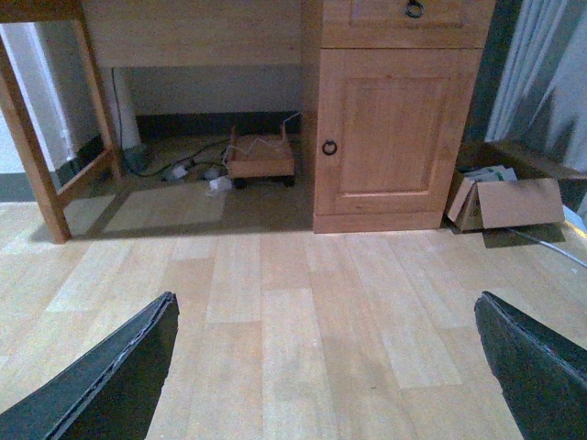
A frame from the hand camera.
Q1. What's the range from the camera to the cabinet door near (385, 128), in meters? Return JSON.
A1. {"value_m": 0.995}

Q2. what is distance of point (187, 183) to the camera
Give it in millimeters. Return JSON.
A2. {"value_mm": 1458}

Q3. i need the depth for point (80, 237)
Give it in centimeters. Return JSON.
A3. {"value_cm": 113.9}

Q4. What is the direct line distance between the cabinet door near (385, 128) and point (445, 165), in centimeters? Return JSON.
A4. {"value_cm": 22.0}

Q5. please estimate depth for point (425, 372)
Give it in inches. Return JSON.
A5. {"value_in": 27.7}

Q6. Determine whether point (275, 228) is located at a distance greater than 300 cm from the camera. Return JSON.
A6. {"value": false}

